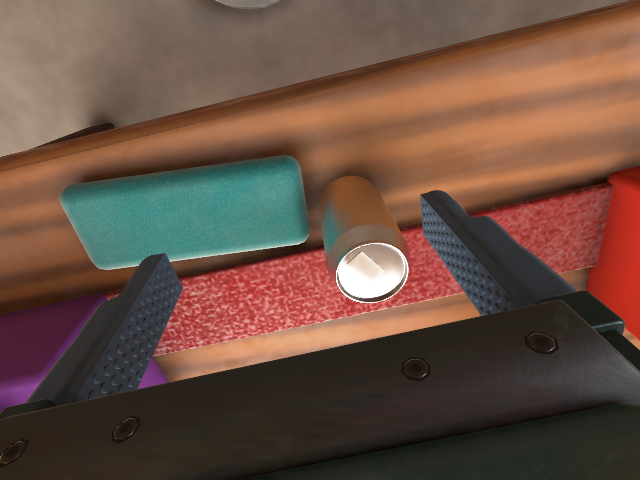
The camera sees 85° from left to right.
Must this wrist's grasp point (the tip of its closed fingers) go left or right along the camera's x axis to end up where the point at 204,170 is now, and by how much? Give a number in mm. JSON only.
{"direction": "left", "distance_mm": 91}

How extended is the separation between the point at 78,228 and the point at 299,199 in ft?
0.671

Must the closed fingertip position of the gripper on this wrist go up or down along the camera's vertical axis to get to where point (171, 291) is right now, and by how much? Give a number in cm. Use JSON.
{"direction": "down", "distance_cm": 2.1}

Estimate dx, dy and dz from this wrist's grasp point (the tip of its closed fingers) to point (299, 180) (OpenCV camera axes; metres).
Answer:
(-0.008, -0.055, 0.160)

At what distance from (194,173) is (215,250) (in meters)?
0.076

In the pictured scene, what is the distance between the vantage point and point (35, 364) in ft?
0.969

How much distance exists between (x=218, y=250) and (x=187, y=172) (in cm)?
7.9

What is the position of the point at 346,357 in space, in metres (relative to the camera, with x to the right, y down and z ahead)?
(0.005, 0.021, 0.063)

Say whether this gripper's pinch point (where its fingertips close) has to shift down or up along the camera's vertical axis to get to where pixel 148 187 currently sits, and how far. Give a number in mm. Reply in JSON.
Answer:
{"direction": "up", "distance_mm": 47}

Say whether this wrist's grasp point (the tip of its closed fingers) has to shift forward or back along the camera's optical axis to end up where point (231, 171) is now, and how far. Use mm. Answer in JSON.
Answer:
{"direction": "forward", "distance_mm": 150}

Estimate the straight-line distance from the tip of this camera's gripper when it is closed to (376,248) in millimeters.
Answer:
90

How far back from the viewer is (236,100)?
1.098ft

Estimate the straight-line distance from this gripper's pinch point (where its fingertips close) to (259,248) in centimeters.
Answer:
19.6

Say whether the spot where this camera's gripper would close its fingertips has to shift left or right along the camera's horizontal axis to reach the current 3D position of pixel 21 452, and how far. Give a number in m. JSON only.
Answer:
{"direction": "left", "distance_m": 0.041}

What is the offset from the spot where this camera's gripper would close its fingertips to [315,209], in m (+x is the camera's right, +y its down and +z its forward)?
(0.006, -0.032, 0.199)

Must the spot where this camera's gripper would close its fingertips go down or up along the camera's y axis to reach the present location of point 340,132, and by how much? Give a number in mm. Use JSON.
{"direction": "up", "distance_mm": 99}

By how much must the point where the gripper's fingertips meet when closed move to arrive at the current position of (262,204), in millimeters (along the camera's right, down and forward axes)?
(-42, -34, 163)

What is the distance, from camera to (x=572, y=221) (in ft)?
1.172

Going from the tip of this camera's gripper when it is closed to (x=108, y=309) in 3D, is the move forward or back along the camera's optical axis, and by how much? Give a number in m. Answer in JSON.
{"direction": "back", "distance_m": 0.035}

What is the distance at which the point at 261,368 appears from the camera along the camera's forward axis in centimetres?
6.5
